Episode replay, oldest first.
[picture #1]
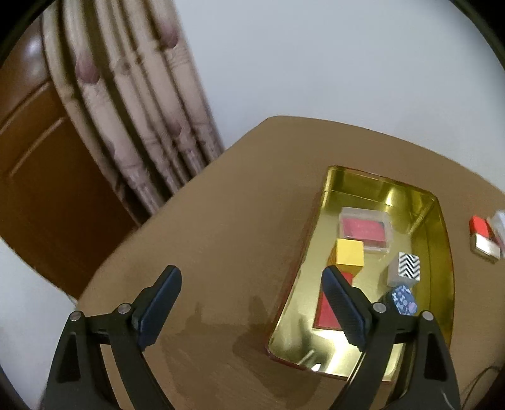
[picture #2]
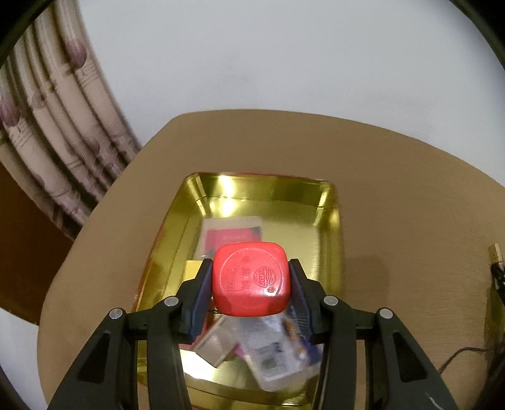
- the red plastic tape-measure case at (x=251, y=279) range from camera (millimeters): 97
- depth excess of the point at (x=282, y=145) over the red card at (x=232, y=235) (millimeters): 130
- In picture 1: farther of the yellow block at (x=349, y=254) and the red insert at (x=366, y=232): red insert
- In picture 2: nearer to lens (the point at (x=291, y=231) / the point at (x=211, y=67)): point at (x=291, y=231)
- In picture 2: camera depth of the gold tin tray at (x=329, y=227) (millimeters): 190
